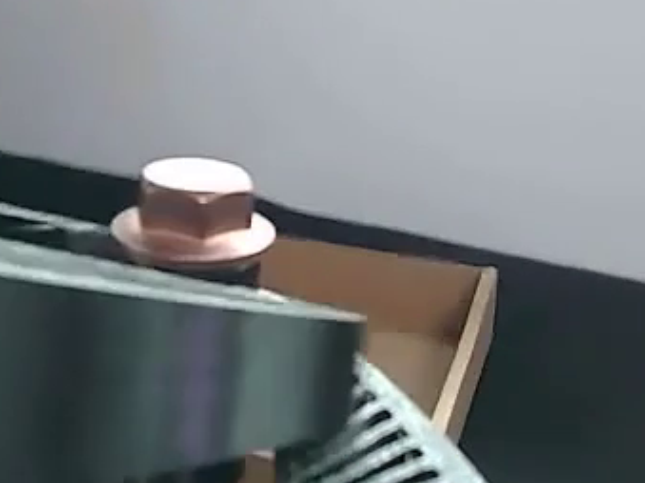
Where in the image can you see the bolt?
(196, 212)

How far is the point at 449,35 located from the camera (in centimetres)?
48.0

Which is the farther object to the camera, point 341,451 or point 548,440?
point 548,440

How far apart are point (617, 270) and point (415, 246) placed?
10.9cm

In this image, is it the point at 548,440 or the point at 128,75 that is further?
the point at 128,75

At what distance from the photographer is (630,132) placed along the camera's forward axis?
462 mm

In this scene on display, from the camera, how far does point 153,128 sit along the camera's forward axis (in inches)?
23.20

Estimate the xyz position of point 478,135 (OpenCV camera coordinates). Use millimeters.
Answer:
(88, -60, 495)

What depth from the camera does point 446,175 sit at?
0.512 meters

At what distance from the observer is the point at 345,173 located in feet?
1.769

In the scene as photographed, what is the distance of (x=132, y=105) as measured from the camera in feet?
1.932

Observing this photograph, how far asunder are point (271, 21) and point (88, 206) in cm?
17.4

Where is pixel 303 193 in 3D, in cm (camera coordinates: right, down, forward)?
(-1.2, -3.2, 55.7)

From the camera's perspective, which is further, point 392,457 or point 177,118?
point 177,118

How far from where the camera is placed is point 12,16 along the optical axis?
0.604 metres

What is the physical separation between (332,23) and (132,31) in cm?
14.8

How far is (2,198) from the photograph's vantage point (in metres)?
0.575

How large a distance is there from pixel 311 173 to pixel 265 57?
79 mm
